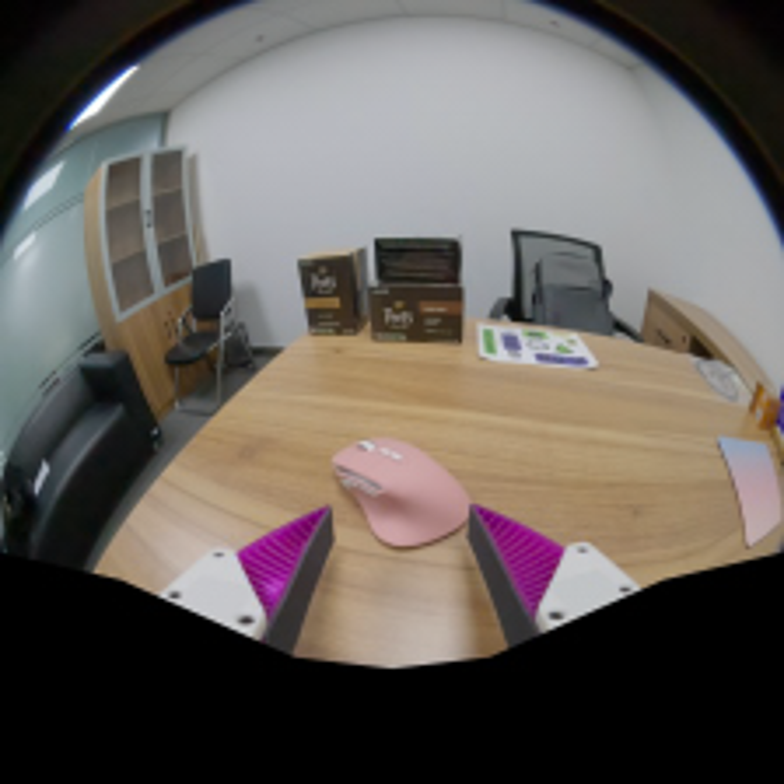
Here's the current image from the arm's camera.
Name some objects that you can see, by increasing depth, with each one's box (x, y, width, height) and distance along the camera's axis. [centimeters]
pink computer mouse: [332, 438, 137, 108], 21.2 cm
brown coffee box: [368, 284, 94, 59], 47.1 cm
brown coffee box: [298, 248, 70, 88], 48.9 cm
black chair: [490, 231, 150, 112], 95.8 cm
black chair: [164, 259, 92, 154], 165.5 cm

